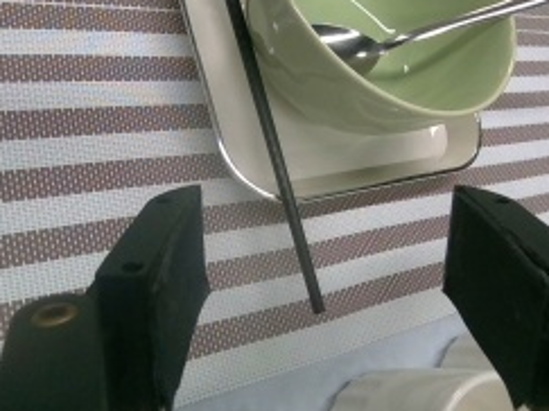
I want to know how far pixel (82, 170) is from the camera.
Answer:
0.183 m
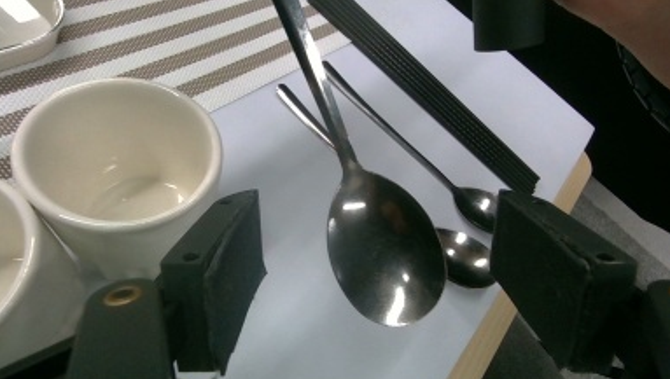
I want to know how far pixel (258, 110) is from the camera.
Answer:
0.245 m
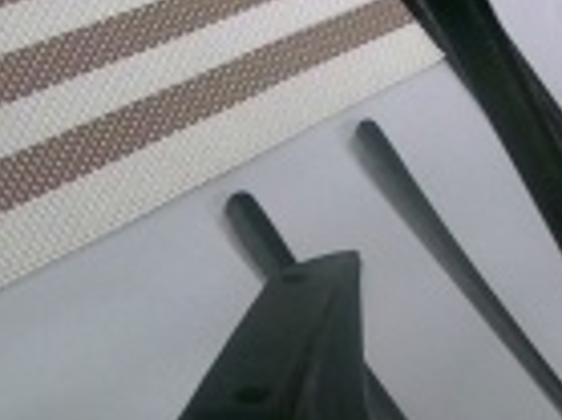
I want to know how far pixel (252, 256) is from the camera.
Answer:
0.222 m
